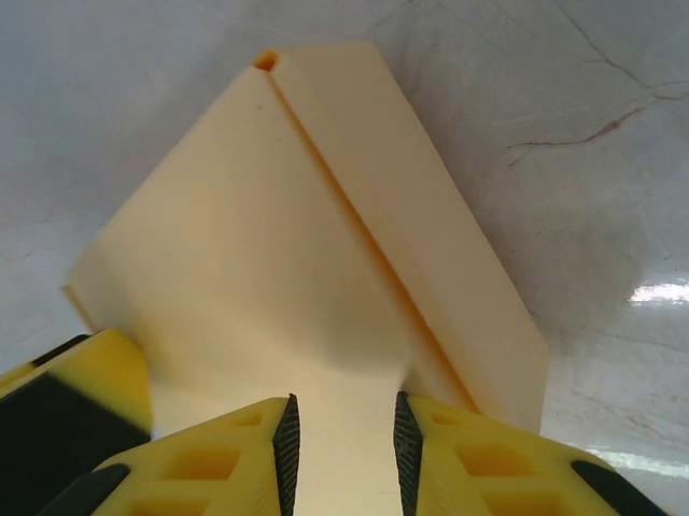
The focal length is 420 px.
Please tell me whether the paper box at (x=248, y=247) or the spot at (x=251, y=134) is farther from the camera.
The paper box at (x=248, y=247) is further away.
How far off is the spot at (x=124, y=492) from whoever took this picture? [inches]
Close to 2.2 inches.
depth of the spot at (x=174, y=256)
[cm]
Around 12.5 centimeters.
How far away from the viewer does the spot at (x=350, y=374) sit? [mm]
It's roughly 105 millimeters from the lens.
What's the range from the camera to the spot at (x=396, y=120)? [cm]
10.5 centimeters, roughly.
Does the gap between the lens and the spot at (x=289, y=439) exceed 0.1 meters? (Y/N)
N
